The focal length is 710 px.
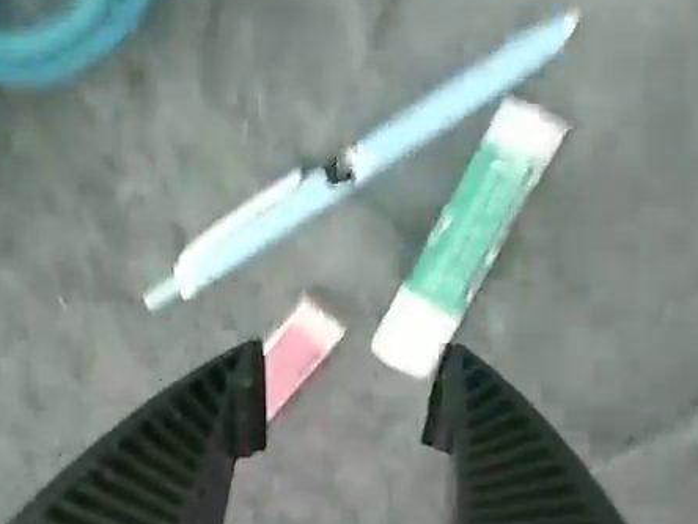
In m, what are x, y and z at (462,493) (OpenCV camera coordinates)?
(0.015, 0.030, 0.094)

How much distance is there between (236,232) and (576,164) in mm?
104

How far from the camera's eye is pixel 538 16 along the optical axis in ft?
0.68

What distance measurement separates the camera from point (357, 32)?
0.671 ft

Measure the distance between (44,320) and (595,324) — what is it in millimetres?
171

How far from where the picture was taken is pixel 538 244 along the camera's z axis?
0.22 metres

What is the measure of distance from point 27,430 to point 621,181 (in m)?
0.20

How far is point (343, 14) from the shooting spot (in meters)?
0.20

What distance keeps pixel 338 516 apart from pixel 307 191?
0.11 metres

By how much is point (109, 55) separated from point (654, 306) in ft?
0.59

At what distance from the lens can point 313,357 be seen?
0.687 feet

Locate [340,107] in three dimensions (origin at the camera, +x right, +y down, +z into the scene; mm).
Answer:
(-3, -45, 208)

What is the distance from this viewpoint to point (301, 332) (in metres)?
0.21

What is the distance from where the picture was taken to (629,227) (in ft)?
0.72

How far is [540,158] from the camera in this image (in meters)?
0.21

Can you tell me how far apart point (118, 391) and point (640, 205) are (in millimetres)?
171

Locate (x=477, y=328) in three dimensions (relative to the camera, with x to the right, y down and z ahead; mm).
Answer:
(40, 21, 224)

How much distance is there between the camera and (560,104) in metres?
0.21
